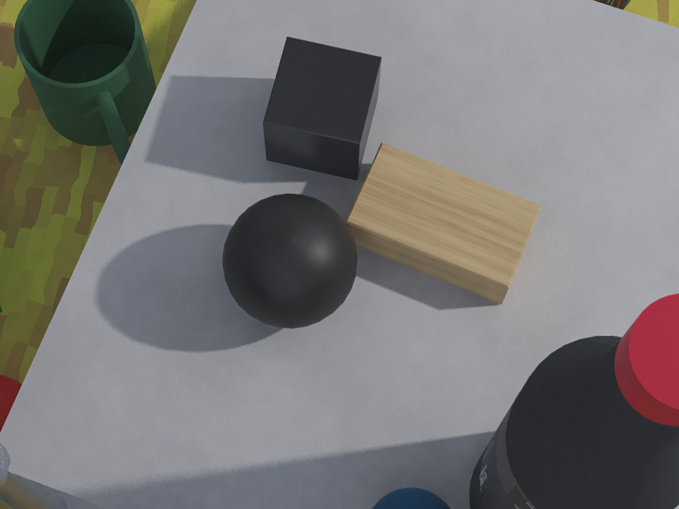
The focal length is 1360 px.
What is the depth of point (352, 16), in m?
0.621
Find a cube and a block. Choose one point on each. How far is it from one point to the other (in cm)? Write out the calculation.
Cube: at (321, 107), depth ≈ 56.1 cm
Block: at (441, 223), depth ≈ 56.4 cm
Difference across the image ≈ 6.9 cm
Depth difference = 56.4 - 56.1 = 0.3 cm
Distance = sqrt(difference across the image^2 + depth difference^2) = sqrt(6.9^2 + 0.3^2) = 6.9 cm
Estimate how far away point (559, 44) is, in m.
0.618
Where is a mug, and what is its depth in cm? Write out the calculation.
Position in the image: (85, 56)
Edges: (35, 92), (150, 63)
Size in pixels = sqrt((150 - 35)^2 + (92 - 63)^2) = 119 px
True size ≈ 7.4 cm
Depth = focal length * true size / size in pixels = 1360 * 7.4 / 119 = 84.6 cm
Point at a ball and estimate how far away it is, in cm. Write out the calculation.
Position in the image: (289, 261)
Edges: (242, 308), (337, 213)
Size in pixels = sqrt((337 - 242)^2 + (308 - 213)^2) = 134 px
True size ≈ 5.4 cm
Depth = focal length * true size / size in pixels = 1360 * 5.4 / 134 = 54.8 cm
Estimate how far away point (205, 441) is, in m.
0.557
